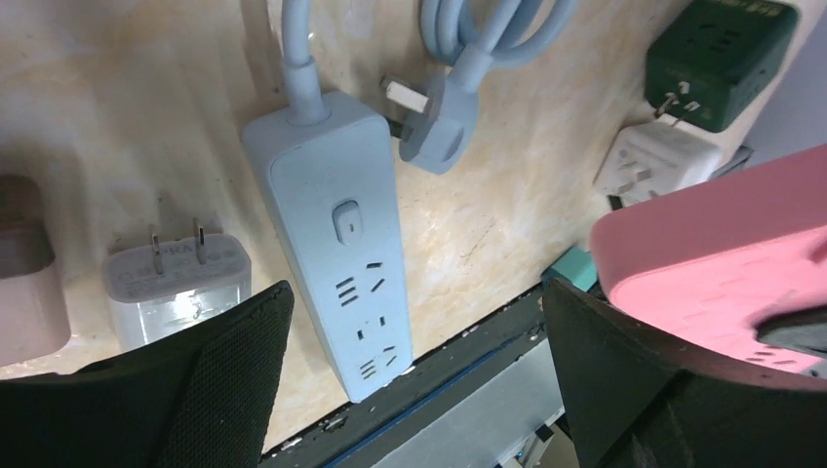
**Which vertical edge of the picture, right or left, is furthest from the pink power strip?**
left

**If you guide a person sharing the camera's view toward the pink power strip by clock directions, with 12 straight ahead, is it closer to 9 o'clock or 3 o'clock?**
3 o'clock

